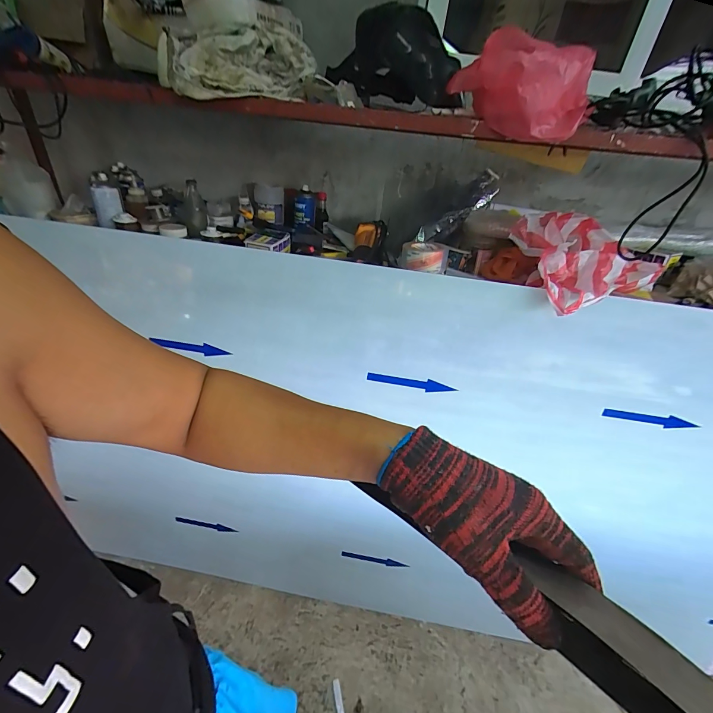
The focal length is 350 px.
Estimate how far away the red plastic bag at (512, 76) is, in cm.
62.3
